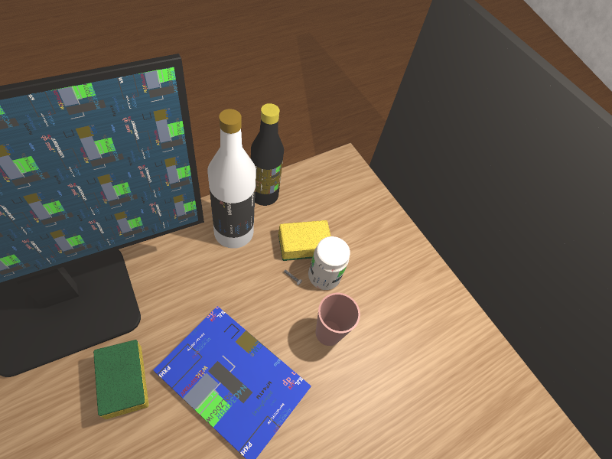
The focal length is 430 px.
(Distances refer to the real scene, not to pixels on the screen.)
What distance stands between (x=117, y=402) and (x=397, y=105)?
79.8cm

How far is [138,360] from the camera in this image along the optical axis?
2.170 feet

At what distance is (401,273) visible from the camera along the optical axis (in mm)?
842

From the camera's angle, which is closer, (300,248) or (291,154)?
(300,248)

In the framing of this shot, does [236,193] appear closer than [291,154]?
Yes

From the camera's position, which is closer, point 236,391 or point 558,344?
point 236,391

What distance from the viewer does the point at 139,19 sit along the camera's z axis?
2281 mm

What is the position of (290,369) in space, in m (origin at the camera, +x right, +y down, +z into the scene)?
(-0.026, 0.230, 0.708)

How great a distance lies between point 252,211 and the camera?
763 mm

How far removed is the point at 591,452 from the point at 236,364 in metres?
0.599

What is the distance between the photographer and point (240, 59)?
2214 millimetres

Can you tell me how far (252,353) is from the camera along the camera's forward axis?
71.5 centimetres

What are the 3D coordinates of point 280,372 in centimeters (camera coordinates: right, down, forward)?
(-4.2, 23.2, 70.4)

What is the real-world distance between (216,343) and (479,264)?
0.583 meters

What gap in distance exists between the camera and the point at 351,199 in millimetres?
922

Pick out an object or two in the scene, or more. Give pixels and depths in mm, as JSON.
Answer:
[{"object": "jar", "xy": [329, 262], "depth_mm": 719}, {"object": "book", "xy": [233, 382], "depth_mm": 687}, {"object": "bottle", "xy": [232, 185], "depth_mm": 664}, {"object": "cup", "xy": [336, 317], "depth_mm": 753}]

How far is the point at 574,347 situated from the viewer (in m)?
0.802

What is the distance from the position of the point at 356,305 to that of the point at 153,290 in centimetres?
35.6
